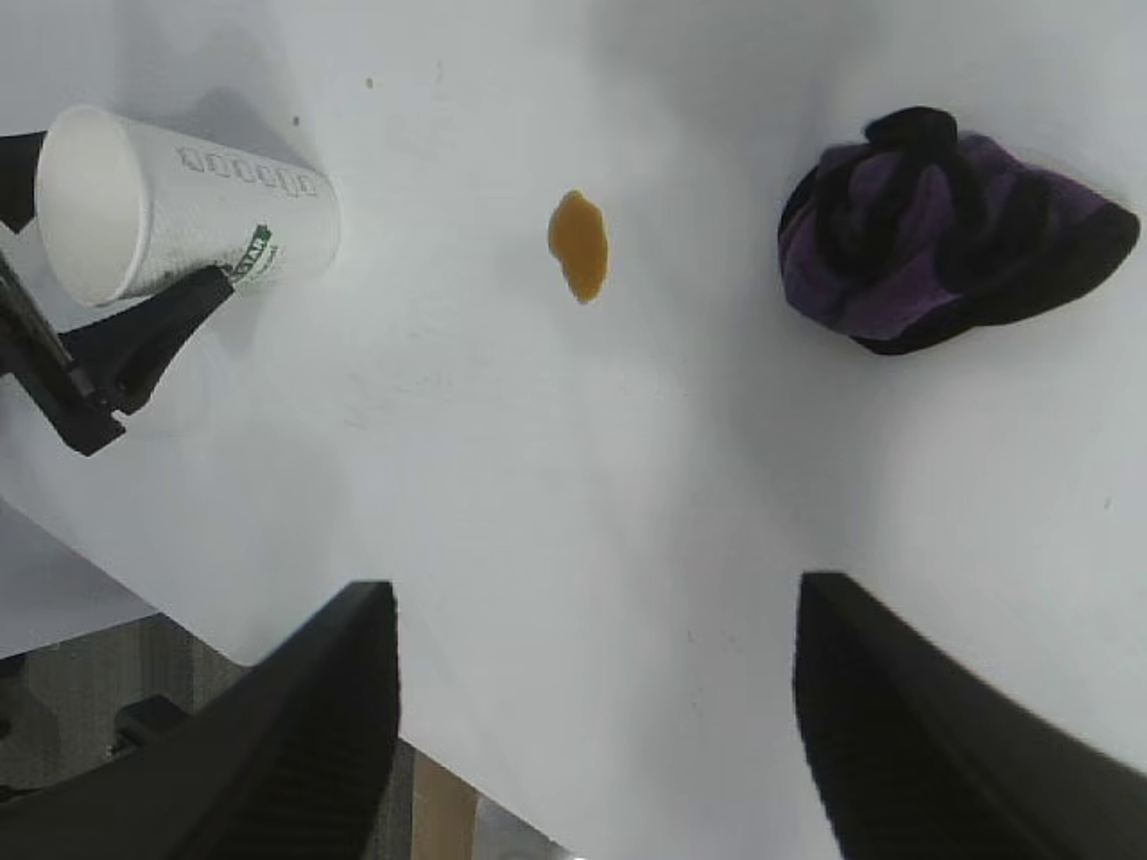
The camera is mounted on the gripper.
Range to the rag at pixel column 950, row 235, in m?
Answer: Around 0.252 metres.
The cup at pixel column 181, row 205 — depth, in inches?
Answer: Around 14.3 inches.
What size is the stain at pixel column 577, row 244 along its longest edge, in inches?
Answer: Around 1.8 inches.
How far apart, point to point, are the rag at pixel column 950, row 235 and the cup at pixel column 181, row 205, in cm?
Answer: Around 28.2 centimetres.
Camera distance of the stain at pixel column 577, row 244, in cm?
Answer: Around 37.8 centimetres.
